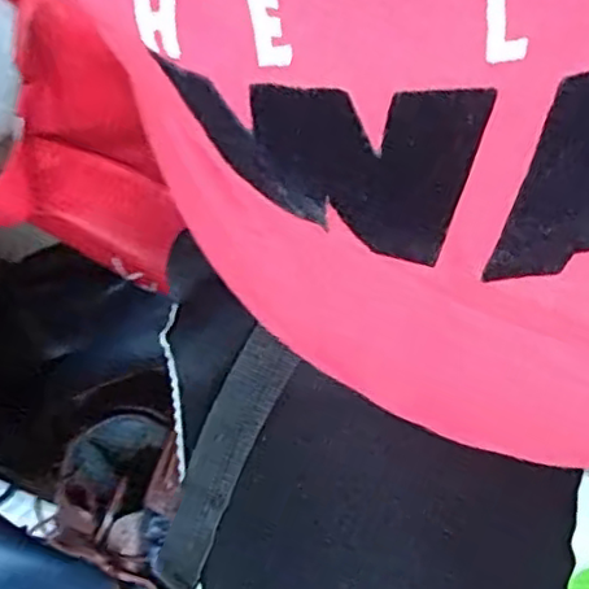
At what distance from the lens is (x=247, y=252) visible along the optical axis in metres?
0.262

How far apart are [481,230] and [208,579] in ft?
0.608

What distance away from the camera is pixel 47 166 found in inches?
22.45

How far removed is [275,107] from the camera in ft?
0.509

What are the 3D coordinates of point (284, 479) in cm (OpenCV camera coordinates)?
(-0.3, 7.0, 27.4)

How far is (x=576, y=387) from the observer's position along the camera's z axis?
0.217 m

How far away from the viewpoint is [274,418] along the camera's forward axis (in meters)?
0.279

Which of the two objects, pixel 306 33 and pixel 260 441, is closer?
pixel 306 33

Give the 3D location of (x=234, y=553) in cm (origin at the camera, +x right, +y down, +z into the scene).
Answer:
(-2.3, 9.8, 27.2)

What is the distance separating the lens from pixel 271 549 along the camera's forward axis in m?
0.267

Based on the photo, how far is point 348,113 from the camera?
0.148 metres

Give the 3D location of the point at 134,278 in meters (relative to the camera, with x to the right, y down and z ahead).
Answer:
(-0.129, -0.010, 0.623)

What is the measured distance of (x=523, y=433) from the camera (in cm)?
24.5

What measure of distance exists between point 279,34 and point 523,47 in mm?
45

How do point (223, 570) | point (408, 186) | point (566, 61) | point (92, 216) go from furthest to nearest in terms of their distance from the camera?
point (92, 216) → point (223, 570) → point (408, 186) → point (566, 61)

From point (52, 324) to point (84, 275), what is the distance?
0.179 feet

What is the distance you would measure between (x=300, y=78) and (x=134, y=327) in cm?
54.8

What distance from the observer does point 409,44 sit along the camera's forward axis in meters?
0.137

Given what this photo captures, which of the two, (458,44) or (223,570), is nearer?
(458,44)

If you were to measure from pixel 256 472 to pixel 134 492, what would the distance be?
15.27 inches

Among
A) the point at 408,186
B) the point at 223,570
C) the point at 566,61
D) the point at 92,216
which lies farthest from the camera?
the point at 92,216

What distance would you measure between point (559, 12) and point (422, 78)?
25 mm

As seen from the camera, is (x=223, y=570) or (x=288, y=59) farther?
(x=223, y=570)
